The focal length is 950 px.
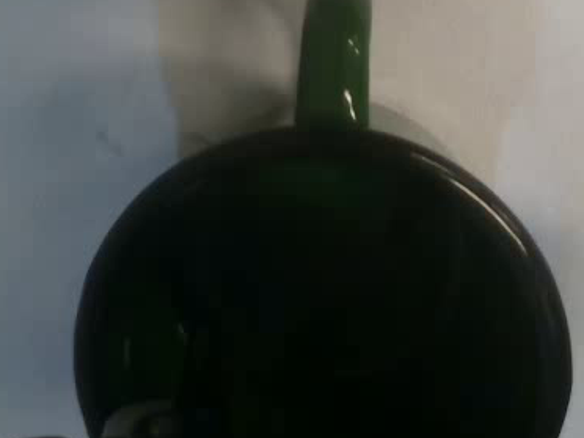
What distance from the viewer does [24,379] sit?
0.876ft

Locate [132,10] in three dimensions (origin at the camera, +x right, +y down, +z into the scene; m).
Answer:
(-0.040, -0.053, 0.237)

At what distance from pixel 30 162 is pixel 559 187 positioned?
13.8 cm

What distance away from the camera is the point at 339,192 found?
0.567ft

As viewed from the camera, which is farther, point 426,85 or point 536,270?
point 426,85

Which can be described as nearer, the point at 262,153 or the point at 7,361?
the point at 262,153

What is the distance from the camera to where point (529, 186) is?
24.6 centimetres

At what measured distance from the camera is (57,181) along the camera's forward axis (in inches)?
9.86

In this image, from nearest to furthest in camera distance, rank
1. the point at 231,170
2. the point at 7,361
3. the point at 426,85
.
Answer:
the point at 231,170
the point at 426,85
the point at 7,361

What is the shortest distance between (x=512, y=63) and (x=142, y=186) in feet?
0.328

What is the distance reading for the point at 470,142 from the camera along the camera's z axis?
0.800 ft

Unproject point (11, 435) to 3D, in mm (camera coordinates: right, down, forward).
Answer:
(-79, 61, 271)

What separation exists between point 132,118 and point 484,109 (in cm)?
9.0

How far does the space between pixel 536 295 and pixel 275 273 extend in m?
0.048

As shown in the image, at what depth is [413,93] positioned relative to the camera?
0.789 ft

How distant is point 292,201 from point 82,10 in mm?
97

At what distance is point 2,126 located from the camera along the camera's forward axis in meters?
0.247

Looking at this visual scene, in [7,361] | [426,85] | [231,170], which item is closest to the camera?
[231,170]

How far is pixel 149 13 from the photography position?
0.779ft

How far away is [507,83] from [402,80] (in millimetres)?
26

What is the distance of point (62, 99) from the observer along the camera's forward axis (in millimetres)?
244

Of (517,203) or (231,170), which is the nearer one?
(231,170)

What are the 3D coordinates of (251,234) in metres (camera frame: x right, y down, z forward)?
(-0.007, 0.003, 0.176)
